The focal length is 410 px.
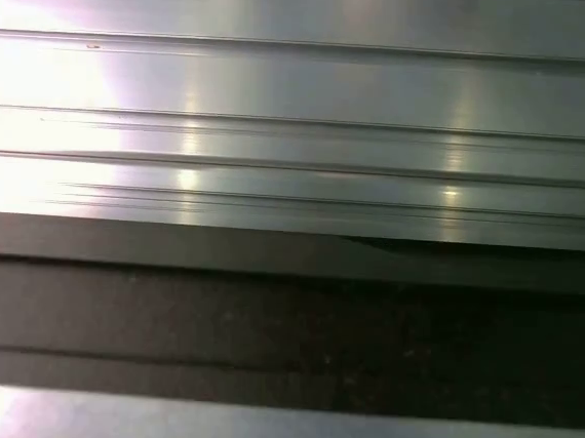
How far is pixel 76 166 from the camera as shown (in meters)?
0.236

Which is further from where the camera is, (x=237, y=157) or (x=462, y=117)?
(x=237, y=157)

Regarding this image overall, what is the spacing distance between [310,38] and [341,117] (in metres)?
0.043

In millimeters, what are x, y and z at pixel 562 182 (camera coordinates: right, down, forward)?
(151, -21, 229)

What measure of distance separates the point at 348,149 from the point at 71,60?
154 mm

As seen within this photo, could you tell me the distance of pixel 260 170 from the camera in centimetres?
23.5

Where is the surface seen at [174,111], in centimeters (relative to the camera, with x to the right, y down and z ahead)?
(-6.1, -5.6, 20.8)

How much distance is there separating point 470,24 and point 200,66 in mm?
138

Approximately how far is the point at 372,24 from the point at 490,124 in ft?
0.257

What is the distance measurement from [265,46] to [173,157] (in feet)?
0.259

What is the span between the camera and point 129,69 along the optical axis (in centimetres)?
20.7

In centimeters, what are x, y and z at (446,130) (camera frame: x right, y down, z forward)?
(8.1, -4.6, 21.5)

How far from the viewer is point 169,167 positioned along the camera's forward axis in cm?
23.4

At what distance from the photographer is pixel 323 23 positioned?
0.674 ft

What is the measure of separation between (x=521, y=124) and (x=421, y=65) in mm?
59

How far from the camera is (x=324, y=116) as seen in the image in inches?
8.18

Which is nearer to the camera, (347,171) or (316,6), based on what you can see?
(316,6)

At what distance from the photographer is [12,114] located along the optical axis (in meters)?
0.217

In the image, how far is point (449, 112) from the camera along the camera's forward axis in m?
0.208

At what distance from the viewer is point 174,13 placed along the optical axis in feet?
0.677

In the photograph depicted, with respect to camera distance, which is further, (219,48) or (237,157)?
(237,157)
